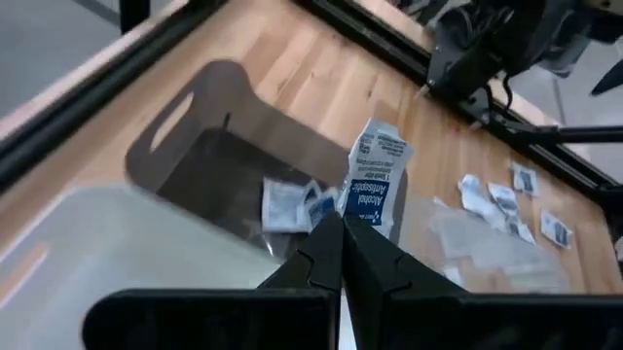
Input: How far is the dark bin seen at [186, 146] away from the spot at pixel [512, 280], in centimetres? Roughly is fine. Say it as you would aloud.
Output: forty-one centimetres
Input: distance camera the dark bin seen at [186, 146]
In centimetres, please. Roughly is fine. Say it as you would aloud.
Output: twenty-nine centimetres
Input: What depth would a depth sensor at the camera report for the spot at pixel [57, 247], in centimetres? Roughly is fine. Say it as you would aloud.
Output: eighteen centimetres
